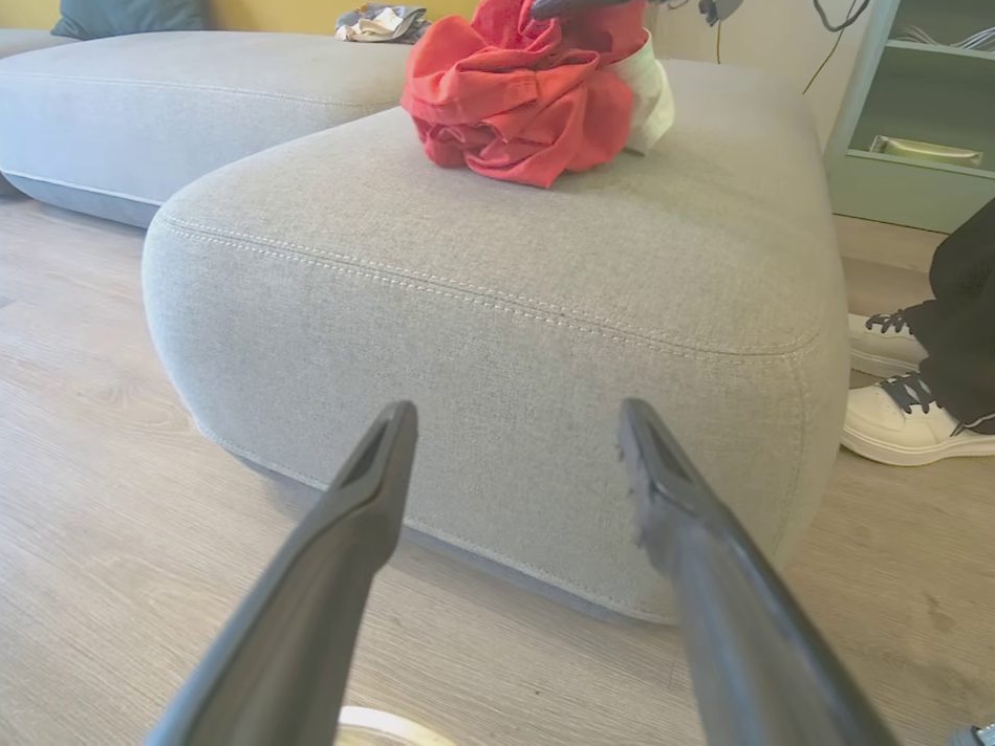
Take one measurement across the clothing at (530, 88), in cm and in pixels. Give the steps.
Real size ≈ 20.0 cm
Edge pixels: (406, 79), (668, 98)
Size in the image = √((668 − 406)² + (98 − 79)²) = 263 px
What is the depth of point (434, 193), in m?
0.371
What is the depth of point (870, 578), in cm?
54.0
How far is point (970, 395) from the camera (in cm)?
62.0
